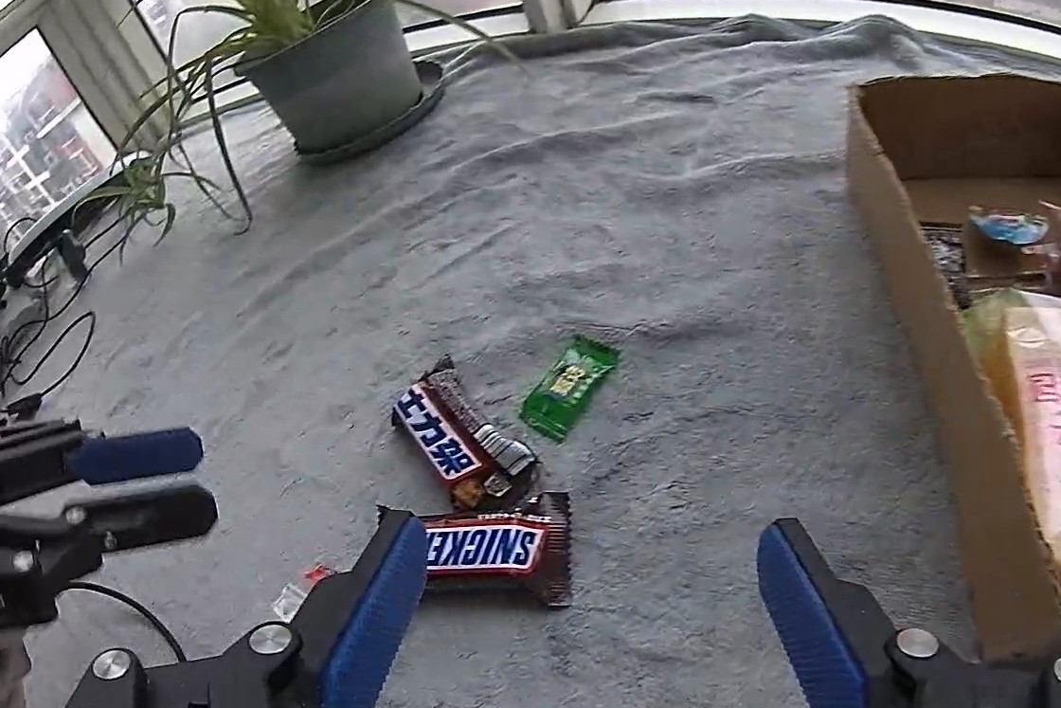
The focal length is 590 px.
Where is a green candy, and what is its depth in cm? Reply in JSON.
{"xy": [554, 405], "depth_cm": 24.4}
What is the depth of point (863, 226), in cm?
26.2
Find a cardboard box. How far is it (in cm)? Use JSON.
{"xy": [933, 148], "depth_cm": 25.5}
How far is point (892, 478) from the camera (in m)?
0.19
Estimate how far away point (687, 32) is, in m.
0.42
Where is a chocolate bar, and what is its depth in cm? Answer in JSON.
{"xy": [486, 469], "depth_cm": 22.1}
